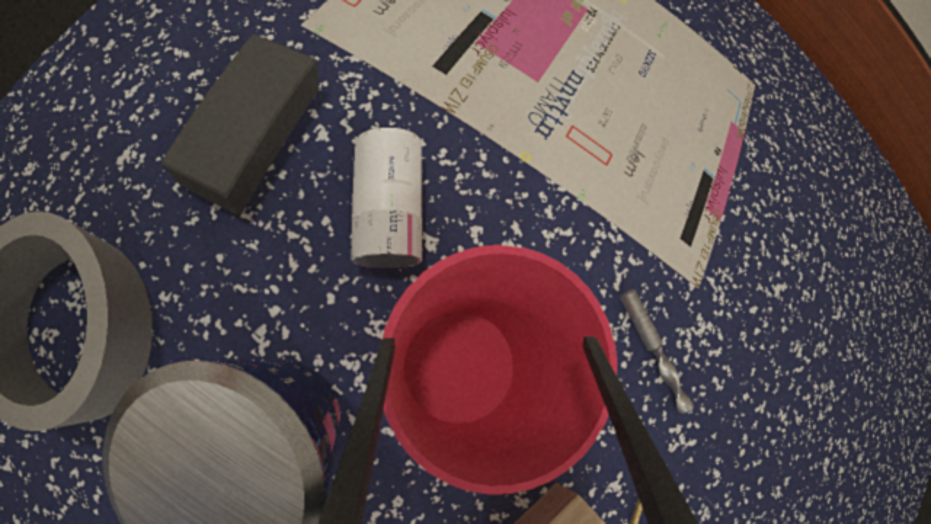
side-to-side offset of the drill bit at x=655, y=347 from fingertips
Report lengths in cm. 10.1 cm to the right.
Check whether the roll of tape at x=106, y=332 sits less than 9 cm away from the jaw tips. No.
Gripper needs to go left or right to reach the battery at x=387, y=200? Left.
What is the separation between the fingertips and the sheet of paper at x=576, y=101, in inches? 7.7 in.
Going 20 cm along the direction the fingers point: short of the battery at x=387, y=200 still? No.
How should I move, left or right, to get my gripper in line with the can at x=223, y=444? Left.
